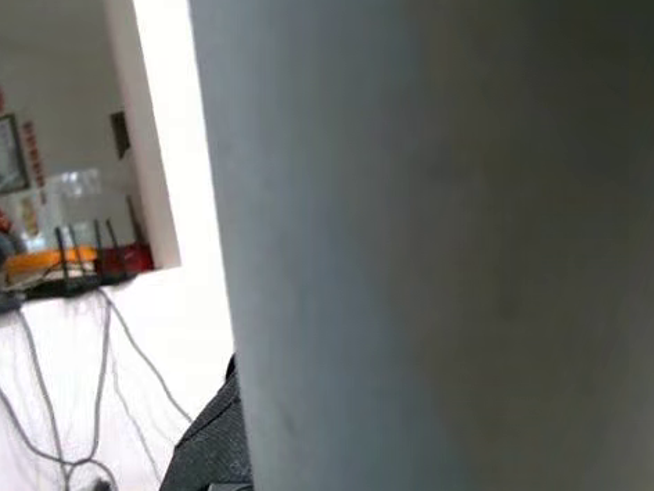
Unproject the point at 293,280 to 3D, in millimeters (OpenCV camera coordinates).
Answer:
(-3, 3, 54)

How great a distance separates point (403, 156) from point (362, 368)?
0.02 meters

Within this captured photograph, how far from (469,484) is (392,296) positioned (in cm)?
2.0

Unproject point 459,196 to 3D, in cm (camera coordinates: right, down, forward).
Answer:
(1.1, -0.4, 4.7)

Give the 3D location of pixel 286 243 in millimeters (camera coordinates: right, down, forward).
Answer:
(-4, 0, 53)

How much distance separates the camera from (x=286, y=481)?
0.06m

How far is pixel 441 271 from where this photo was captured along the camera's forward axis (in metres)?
0.05

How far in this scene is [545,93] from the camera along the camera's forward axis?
45mm

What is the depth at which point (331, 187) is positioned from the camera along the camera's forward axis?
0.165ft

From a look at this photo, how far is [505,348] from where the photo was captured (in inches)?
1.94

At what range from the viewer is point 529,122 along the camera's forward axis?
0.04m

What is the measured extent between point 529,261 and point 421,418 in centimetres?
1.8

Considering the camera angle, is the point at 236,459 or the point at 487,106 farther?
the point at 236,459

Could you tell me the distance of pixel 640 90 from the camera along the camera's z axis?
0.146ft

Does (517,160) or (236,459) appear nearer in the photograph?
(517,160)

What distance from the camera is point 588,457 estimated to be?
51mm

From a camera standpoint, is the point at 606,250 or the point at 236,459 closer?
the point at 606,250

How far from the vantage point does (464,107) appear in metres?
0.05

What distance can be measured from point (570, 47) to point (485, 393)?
0.101 feet
